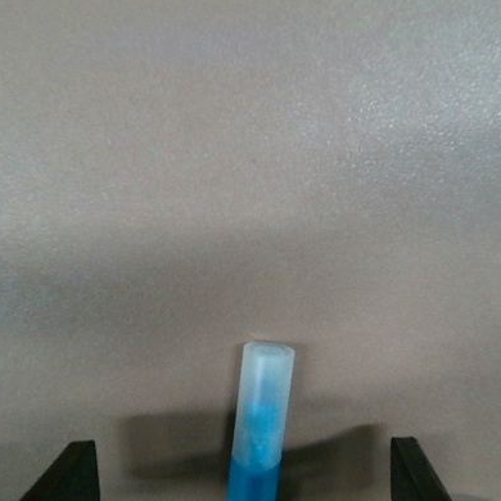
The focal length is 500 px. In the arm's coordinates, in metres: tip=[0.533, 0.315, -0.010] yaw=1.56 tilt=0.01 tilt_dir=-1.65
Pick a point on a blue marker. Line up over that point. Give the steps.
Blue marker: pixel (260, 451)
Where the gripper would land: (245, 447)
Error right in the picture ~ 0.006 m
Error up in the picture ~ 0.005 m
Picture right, in the arm's axes = (cos(yaw), sin(yaw)) = (cos(1.56), sin(1.56)) = (0.011, 1.000)
Picture up, in the arm's axes = (-sin(yaw), cos(yaw)) = (-1.000, 0.011)
Move = error right * picture right + error up * picture up = 0.006 * (0.011, 1.000) + 0.005 * (-1.000, 0.011) = (-0.005, 0.006) m
New position = tip + move = (0.533, 0.315) + (-0.005, 0.006) = (0.528, 0.321) m
Distance to move = sqrt((-0.005)**2 + 0.006**2) = 0.008 m
Lined up before moving (within 0.02 m)? 0.008 < 0.02, so yes
